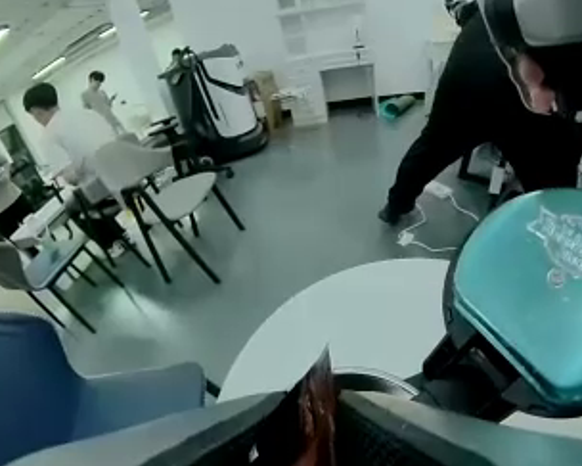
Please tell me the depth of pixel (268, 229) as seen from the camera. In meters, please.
1.987 m.

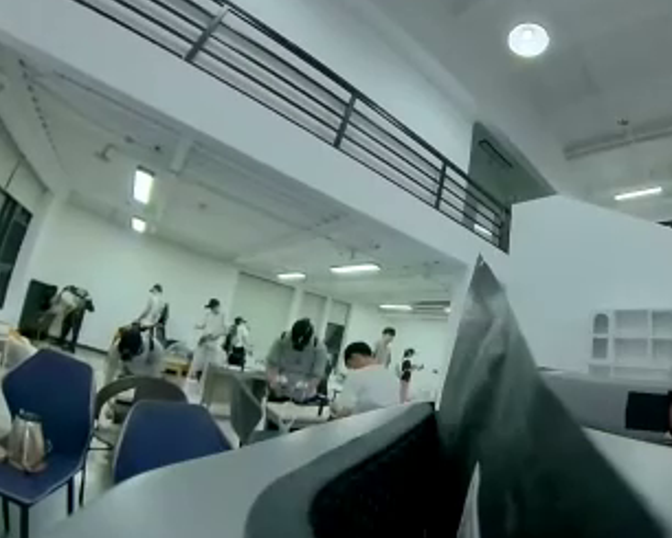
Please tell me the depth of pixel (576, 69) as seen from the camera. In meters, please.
4.326 m.

